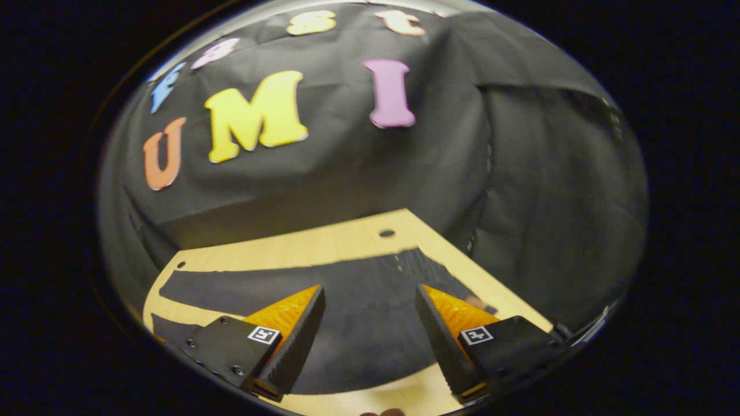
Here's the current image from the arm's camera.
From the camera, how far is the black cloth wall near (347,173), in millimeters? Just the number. 595
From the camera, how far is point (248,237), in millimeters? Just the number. 612
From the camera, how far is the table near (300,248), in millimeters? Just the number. 550
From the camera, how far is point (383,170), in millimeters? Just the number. 635
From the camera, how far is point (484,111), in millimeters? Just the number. 565
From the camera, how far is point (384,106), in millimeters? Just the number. 509
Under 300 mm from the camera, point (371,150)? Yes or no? no
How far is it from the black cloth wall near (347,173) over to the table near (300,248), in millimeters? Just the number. 318
